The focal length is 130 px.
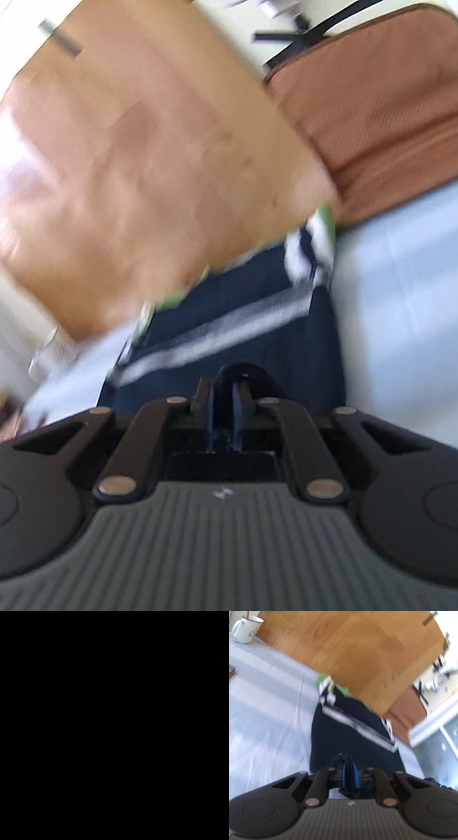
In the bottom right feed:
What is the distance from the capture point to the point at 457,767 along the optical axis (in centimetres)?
52.9

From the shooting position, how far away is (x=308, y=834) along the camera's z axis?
36 mm

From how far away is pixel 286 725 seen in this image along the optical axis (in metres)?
0.221

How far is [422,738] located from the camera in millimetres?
768

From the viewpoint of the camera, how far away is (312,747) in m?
0.229

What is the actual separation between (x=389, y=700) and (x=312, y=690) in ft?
1.388

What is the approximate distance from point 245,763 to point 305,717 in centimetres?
16.1

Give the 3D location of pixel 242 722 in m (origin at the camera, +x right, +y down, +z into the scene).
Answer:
(-0.154, -0.007, 0.156)

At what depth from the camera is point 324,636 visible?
404mm

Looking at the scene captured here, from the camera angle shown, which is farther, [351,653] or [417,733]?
[417,733]

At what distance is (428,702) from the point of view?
26.99 inches

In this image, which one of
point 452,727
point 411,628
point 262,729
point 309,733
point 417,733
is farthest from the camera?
point 417,733

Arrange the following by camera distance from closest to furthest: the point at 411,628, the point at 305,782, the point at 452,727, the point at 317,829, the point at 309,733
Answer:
the point at 317,829 < the point at 305,782 < the point at 309,733 < the point at 411,628 < the point at 452,727

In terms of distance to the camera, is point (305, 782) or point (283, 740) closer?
point (305, 782)

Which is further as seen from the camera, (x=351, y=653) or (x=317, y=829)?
(x=351, y=653)

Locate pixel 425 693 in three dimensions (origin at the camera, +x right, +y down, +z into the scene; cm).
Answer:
(46.6, -19.2, 63.6)

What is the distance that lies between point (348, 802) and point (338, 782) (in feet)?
0.110

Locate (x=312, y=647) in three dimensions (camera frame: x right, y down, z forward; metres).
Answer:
(-0.121, -0.297, 0.427)

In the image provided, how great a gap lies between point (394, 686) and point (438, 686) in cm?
25.2

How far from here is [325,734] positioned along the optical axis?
0.268 meters

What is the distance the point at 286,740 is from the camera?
20.1cm

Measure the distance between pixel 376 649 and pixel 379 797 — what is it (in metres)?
0.540

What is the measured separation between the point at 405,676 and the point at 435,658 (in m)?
0.209
